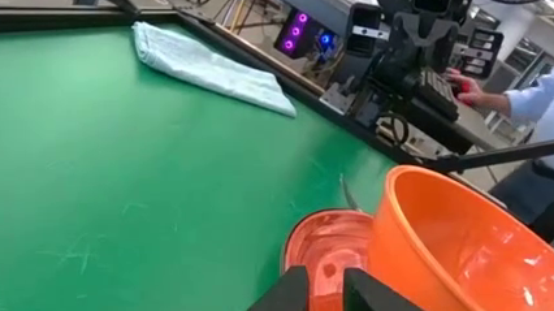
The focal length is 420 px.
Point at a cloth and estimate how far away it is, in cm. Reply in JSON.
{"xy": [171, 51], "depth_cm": 51.5}
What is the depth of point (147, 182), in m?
0.313
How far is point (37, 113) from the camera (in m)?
0.316
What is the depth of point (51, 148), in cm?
29.2
